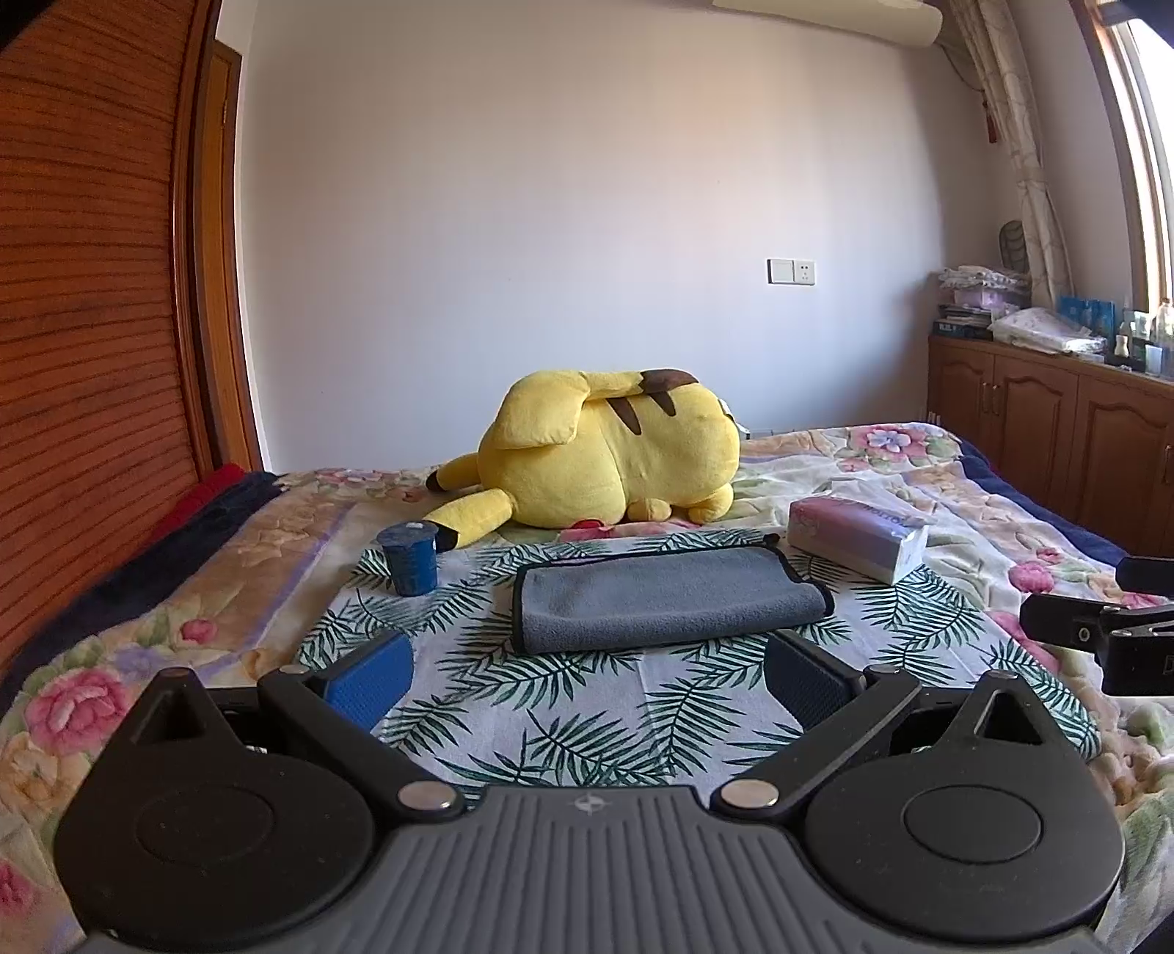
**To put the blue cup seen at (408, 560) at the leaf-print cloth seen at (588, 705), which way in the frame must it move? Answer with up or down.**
down

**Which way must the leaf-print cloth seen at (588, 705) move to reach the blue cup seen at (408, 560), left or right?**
left

